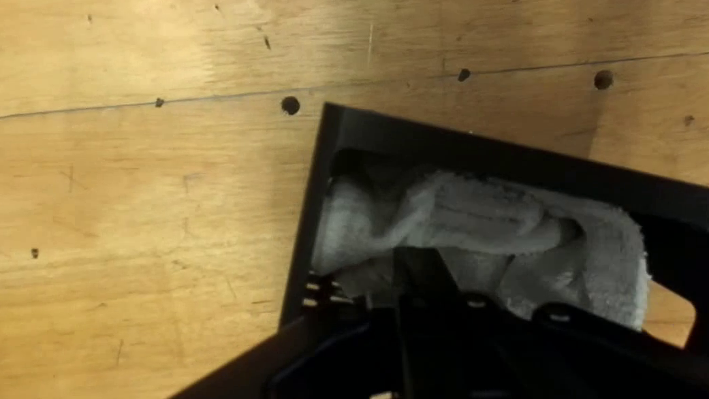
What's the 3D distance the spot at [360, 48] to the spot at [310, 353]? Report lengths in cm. Roughly 18.9 centimeters in a straight line.
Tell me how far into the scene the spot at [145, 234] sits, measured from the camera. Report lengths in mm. 275 millimeters, roughly.
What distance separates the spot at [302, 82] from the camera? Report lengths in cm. It's roughly 26.0 centimeters from the lens.
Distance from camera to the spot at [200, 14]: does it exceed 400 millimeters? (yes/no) no
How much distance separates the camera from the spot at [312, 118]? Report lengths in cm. It's 26.4 centimeters away.
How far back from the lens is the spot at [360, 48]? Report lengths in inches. Somewhere near 10.1 inches.
